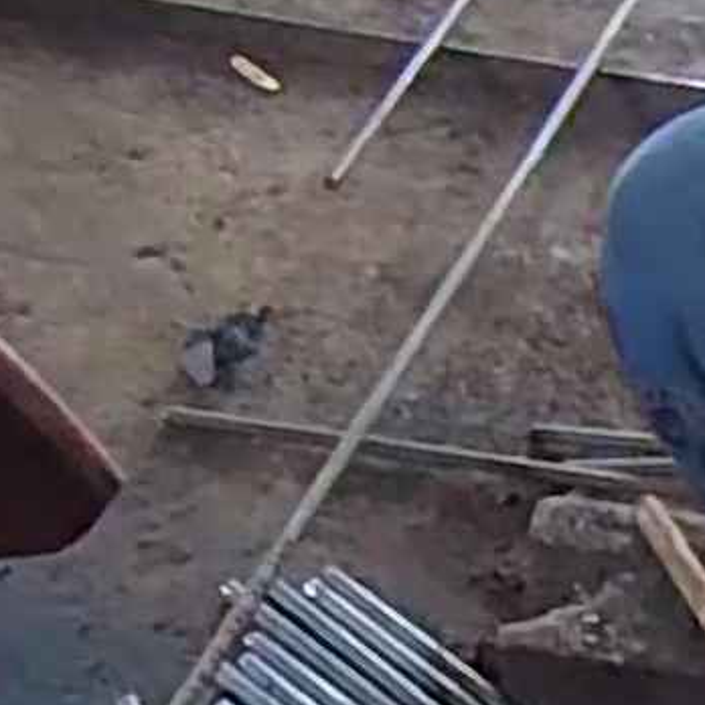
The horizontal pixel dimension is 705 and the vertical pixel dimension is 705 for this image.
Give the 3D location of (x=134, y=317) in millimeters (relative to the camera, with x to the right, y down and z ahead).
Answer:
(-159, -25, 1086)

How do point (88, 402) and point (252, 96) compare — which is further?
point (252, 96)

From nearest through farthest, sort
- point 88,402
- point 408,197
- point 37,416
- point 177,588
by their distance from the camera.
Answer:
point 37,416
point 177,588
point 88,402
point 408,197

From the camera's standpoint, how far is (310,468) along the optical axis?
0.959m

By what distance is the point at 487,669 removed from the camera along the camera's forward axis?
803 millimetres

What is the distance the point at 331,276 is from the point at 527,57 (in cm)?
36.5

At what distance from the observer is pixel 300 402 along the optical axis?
1.000m

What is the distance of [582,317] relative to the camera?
106.3 centimetres

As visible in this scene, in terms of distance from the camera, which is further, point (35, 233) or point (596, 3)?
point (596, 3)

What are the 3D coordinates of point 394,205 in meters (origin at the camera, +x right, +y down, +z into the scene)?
(0.035, -0.119, 1.179)

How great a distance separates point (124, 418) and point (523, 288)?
31.7 centimetres

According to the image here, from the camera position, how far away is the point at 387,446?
0.950 m

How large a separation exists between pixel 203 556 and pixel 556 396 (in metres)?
0.275

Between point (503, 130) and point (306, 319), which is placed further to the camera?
point (503, 130)

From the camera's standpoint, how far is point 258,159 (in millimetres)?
1246

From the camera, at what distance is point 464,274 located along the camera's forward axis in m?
1.063

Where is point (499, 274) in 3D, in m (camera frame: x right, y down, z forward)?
(0.114, -0.061, 1.110)

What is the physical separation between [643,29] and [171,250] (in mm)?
546

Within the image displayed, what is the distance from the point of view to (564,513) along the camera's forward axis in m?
0.838

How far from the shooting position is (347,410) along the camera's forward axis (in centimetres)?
99.5

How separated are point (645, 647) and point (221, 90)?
2.528 feet

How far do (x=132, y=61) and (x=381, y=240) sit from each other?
0.364 metres

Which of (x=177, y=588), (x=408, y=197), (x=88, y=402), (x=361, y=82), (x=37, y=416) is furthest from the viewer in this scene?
(x=361, y=82)
